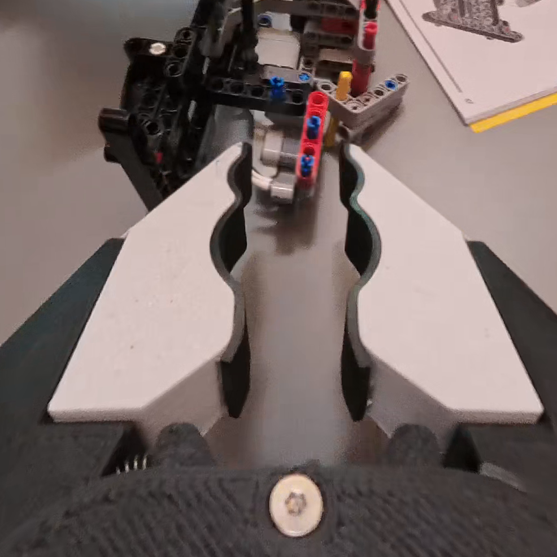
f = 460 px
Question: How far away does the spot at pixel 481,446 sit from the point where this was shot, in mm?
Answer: 63 mm.

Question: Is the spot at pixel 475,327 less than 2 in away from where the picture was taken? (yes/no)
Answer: No.

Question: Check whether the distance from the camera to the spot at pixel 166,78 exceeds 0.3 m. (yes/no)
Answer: No.

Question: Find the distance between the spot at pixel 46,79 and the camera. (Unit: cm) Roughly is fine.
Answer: 25 cm.

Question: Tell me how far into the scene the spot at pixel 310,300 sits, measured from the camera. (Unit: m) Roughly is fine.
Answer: 0.18 m.

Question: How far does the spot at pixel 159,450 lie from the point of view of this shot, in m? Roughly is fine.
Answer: 0.06 m.

